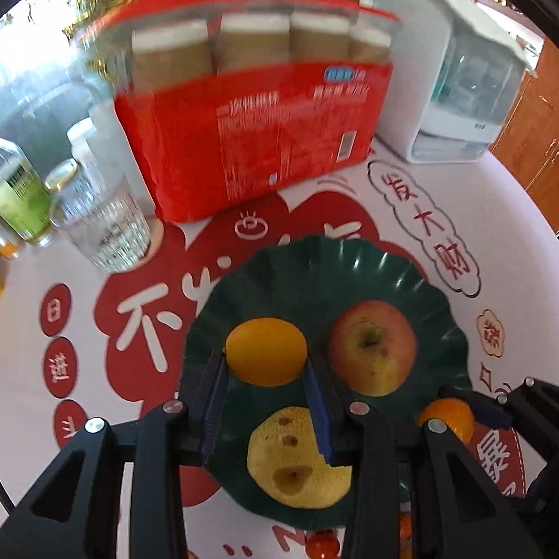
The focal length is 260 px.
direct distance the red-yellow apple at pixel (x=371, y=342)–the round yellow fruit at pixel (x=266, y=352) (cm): 8.0
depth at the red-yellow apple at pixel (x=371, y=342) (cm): 15.1
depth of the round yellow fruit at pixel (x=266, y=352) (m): 0.105
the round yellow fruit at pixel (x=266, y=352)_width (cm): 3.4
